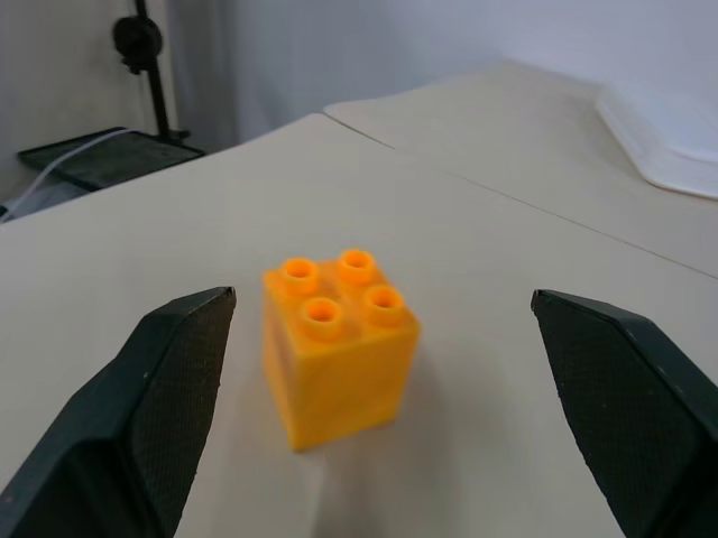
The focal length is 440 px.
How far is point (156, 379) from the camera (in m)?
0.063
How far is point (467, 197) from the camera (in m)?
0.251
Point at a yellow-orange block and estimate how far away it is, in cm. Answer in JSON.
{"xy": [338, 349], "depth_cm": 10.4}
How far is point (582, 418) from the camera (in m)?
0.079
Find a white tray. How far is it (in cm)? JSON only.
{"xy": [668, 139], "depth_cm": 31.3}
